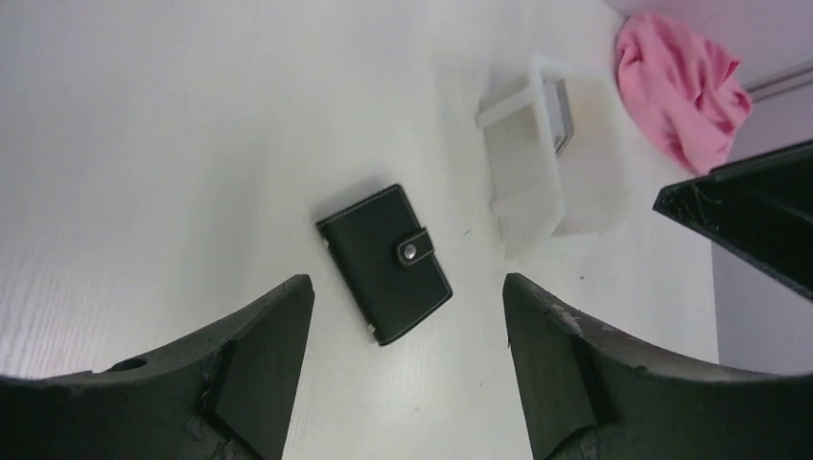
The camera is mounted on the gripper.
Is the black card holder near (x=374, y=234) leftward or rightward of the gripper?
left
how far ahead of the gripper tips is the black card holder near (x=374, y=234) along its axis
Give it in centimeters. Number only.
11.7
